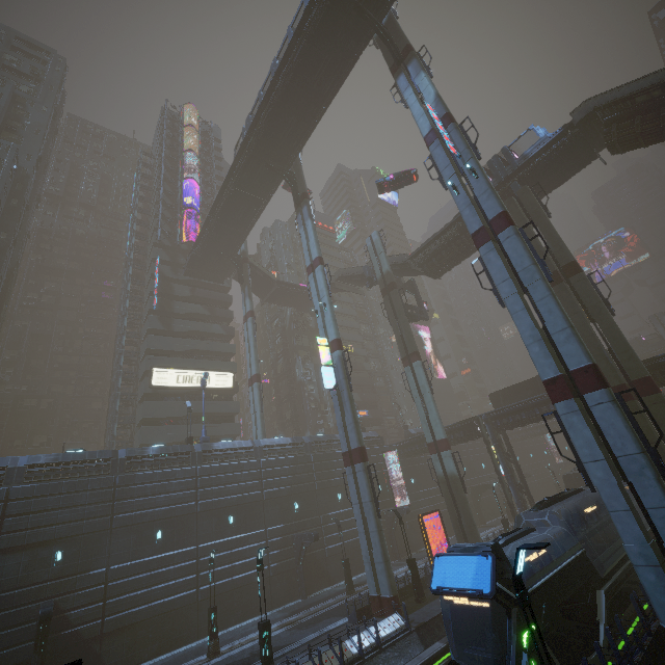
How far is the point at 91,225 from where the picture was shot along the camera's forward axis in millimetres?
74688

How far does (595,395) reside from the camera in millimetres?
13766

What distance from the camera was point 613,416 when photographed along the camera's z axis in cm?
1323

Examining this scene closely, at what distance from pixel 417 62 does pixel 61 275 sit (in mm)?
75953

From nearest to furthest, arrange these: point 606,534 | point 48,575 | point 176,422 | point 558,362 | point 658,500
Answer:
point 658,500, point 558,362, point 606,534, point 48,575, point 176,422

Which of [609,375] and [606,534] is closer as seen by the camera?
[606,534]

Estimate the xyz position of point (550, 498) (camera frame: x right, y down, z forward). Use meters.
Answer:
(11.31, 8.61, 17.28)

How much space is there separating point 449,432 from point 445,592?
28765mm

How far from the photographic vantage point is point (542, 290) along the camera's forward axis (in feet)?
52.3

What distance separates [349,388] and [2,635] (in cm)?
2529

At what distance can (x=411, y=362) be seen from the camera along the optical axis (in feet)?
115

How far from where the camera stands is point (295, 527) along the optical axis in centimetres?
3175

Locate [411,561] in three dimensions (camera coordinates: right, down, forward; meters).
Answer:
(5.51, 15.87, 23.03)

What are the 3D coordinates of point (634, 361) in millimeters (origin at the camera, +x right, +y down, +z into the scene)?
(18951, 1794, 20875)

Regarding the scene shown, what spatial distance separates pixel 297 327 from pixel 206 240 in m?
21.3

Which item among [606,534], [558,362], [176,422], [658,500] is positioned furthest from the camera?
[176,422]

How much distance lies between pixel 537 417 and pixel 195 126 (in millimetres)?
79022

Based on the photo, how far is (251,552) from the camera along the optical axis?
28609mm

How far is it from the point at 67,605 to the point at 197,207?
177 ft

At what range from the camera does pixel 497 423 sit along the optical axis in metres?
34.5

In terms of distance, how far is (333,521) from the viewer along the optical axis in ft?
112

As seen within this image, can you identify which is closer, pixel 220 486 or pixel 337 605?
pixel 337 605

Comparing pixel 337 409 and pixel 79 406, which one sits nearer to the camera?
pixel 337 409
